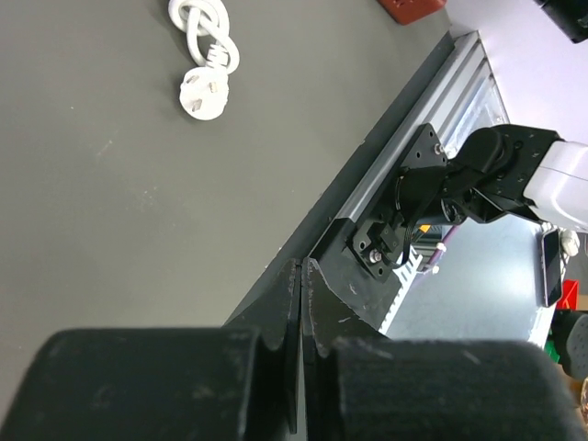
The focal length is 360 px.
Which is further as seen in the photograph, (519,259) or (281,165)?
(519,259)

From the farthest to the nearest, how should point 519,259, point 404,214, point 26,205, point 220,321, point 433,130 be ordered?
point 519,259
point 433,130
point 404,214
point 220,321
point 26,205

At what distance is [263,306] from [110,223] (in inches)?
6.62

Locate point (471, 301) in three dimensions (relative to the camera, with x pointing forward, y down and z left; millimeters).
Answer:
(521, 118, -253)

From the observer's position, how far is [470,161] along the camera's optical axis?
308 millimetres

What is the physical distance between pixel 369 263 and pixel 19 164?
29.0 centimetres

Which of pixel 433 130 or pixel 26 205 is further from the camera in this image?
pixel 433 130

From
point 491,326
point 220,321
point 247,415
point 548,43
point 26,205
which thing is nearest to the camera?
point 247,415

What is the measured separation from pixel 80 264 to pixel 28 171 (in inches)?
2.30

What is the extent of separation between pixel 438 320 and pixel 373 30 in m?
0.36

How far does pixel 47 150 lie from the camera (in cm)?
20.0

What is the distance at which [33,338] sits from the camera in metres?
0.20

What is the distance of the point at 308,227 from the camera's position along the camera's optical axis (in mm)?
342

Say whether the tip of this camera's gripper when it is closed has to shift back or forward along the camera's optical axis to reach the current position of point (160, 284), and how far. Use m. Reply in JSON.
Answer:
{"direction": "forward", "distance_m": 0.092}

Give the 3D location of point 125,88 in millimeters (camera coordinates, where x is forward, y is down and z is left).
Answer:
(225, -84, 110)

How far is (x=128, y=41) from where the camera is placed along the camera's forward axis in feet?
0.74

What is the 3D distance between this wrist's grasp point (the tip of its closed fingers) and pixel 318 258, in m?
0.19

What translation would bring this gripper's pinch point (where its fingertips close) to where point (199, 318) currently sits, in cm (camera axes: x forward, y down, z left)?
(11.0, 5.1, 7.3)

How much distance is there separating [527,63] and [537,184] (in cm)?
36.0

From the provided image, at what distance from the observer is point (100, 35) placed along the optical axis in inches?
8.50

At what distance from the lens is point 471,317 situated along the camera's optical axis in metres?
0.52

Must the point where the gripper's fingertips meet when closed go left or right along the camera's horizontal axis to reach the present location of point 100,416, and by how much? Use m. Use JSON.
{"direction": "left", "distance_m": 0.018}

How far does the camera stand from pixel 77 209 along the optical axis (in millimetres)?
210

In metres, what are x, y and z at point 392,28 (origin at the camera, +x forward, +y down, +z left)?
(0.400, -0.216, -0.106)

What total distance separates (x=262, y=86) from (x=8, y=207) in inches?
7.51

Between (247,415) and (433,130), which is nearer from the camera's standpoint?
(247,415)

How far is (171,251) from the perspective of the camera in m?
0.25
